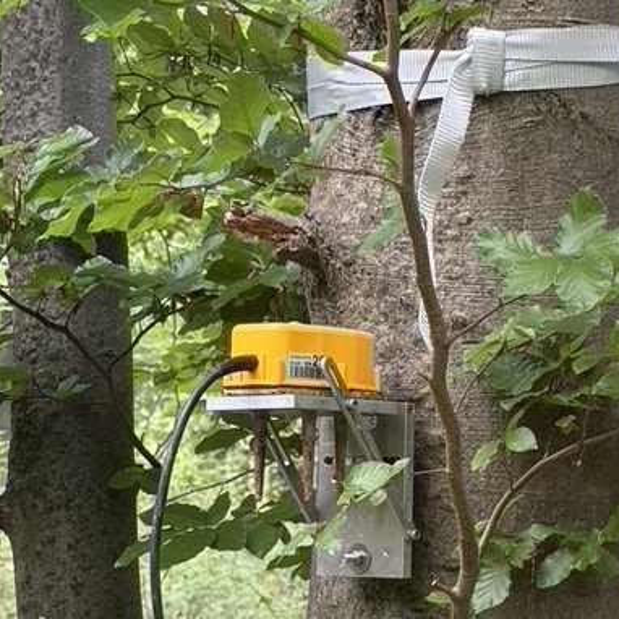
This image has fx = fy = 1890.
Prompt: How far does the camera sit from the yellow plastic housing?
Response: 158cm

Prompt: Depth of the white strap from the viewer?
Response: 167cm

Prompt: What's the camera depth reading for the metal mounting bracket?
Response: 164cm

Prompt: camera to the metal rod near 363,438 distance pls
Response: 161cm

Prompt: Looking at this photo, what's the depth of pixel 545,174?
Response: 169cm

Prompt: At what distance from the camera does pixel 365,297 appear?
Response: 173cm

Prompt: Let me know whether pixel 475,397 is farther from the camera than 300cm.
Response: no

